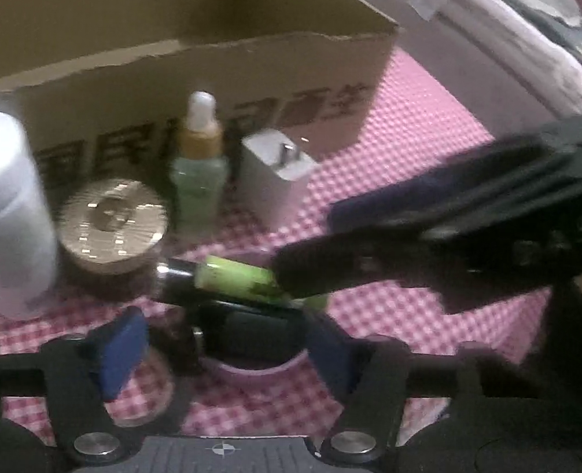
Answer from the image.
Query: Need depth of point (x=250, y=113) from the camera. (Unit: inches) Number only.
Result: 9.3
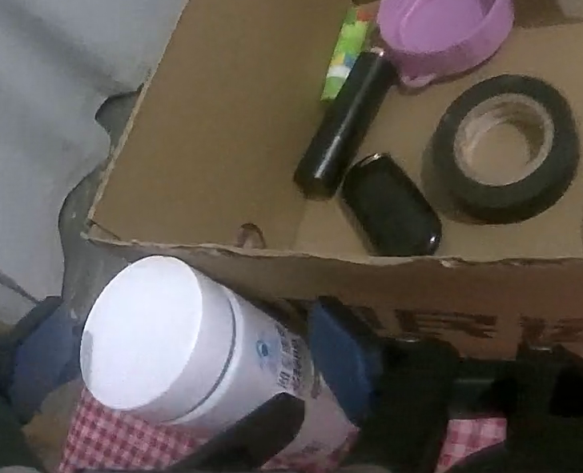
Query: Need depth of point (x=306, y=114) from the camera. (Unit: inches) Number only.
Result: 11.8
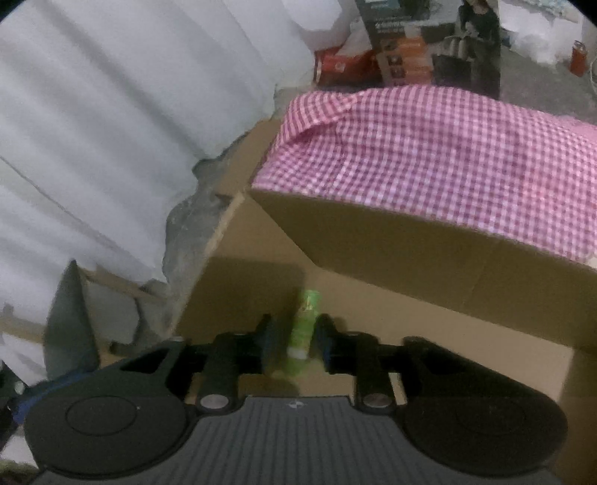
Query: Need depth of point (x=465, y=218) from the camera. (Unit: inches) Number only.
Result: 7.7
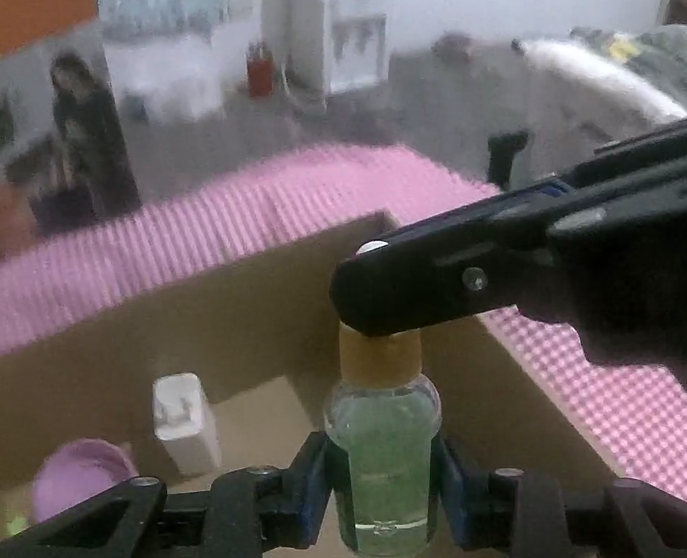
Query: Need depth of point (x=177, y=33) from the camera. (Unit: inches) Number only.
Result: 56.3
